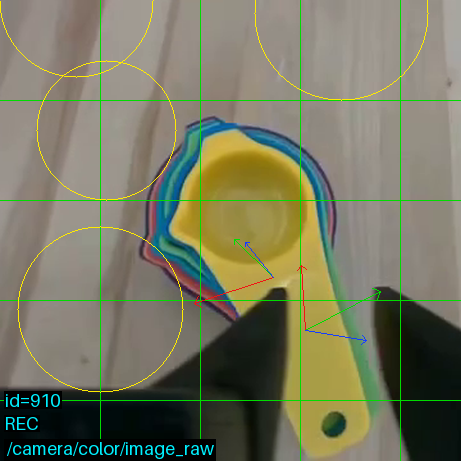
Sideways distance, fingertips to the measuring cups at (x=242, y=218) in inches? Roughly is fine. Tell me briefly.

Something like 1 in to the left.

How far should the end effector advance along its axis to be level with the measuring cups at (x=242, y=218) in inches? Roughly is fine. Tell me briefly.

Estimated 3 in.

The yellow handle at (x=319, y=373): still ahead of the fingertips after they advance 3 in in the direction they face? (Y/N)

N

